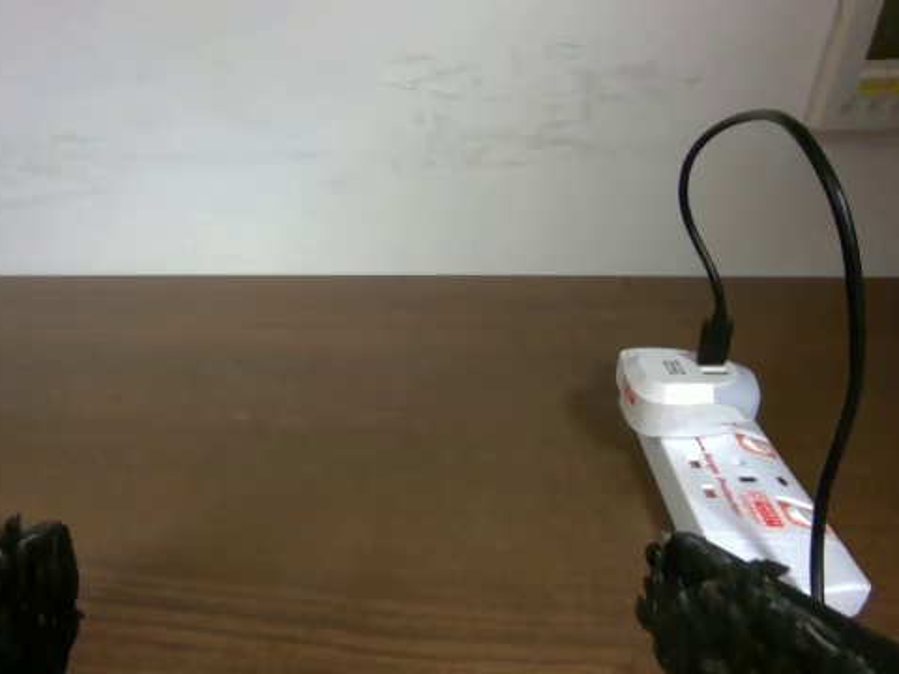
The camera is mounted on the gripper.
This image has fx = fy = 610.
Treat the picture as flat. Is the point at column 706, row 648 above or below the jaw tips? Below
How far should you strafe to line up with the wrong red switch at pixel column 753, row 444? Right 21 centimeters
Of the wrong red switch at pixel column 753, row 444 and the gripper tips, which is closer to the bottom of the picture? The gripper tips
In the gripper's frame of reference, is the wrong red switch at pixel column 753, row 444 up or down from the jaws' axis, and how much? Down 12 centimeters
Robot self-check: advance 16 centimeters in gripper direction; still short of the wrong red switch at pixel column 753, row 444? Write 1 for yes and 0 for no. 1
